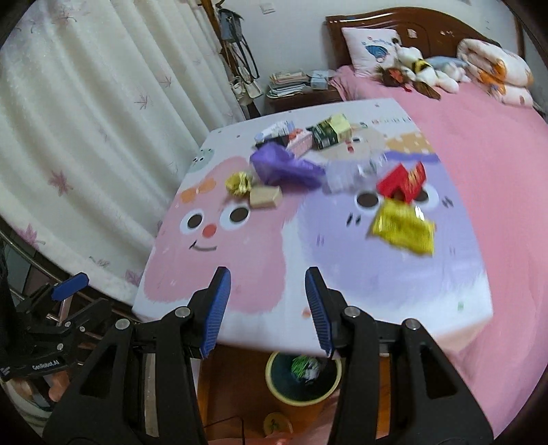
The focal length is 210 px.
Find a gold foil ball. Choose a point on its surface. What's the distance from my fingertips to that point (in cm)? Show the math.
Where the fingertips would meet: at (270, 271), depth ≈ 12.9 cm
Gold foil ball: at (239, 183), depth ≈ 41.3 cm
Ahead = object depth − fingertip depth = 41.3 − 12.9 = 28.4 cm
Right of the fingertips ≈ -5.9 cm
Down from the fingertips ≈ -9.7 cm
Total distance = √(ahead² + right² + down²) = √(28.4² + (-5.9)² + (-9.7)²) = 30.6 cm
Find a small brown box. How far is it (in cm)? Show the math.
Position in the image: (265, 196)
Opposite edges: (249, 197), (282, 197)
Size in the image = 282 − 249 = 33 px
Physical size ≈ 6.4 cm
Distance = focal length × physical size / size in the image = 210 × 6.4 / 33 = 40.7 cm
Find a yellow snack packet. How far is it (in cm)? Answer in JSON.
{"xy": [403, 227], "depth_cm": 26.2}
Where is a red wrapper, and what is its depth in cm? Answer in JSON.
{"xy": [403, 181], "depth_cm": 27.7}
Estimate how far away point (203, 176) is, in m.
0.551
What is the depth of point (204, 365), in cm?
76.8
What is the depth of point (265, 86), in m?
1.367
